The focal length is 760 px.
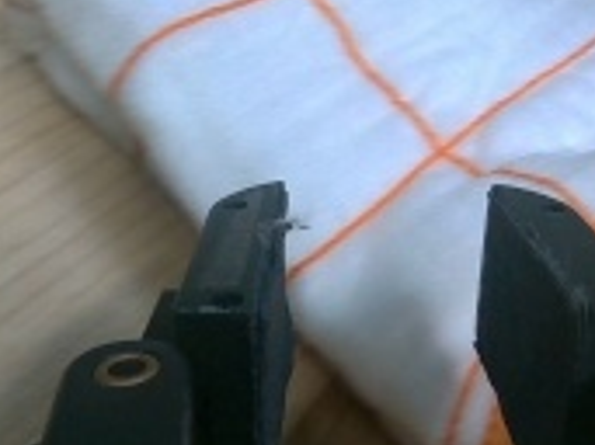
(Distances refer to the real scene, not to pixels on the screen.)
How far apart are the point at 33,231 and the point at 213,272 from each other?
0.06 meters

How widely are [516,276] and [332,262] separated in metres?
0.04

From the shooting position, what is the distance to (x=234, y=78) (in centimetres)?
12.8

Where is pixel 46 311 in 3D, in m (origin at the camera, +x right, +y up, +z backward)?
(-0.041, -0.014, -0.124)

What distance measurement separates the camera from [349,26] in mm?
145

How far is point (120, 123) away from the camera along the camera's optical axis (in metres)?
0.14

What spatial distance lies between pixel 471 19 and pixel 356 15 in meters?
0.03

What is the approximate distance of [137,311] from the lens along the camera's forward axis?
0.13m

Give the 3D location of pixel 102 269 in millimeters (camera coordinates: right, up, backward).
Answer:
(-33, -8, -130)

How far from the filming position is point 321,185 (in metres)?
0.13

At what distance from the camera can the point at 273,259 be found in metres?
0.09

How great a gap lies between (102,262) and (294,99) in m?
0.04

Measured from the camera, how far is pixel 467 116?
0.477ft

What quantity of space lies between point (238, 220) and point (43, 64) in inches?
2.90

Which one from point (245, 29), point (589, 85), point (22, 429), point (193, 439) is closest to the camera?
point (193, 439)

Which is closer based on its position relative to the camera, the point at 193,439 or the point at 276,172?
the point at 193,439

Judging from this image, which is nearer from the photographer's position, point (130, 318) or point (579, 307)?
point (579, 307)

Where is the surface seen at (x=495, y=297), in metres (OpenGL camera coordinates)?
(0.025, -0.009, -0.094)

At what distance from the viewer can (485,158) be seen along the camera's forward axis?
14.0 centimetres

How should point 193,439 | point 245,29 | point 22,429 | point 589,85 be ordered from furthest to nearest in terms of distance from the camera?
point 589,85
point 245,29
point 22,429
point 193,439

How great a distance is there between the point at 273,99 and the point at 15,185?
4.8cm

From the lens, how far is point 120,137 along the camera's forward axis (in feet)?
0.46

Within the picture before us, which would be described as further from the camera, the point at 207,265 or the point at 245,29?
the point at 245,29
